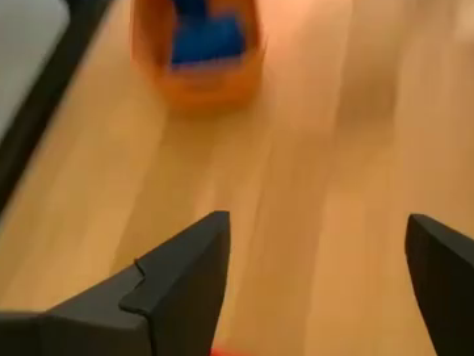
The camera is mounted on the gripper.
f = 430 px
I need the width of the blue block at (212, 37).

6.1 cm

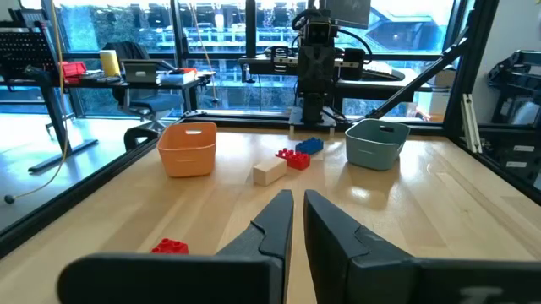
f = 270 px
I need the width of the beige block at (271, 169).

3.8 cm

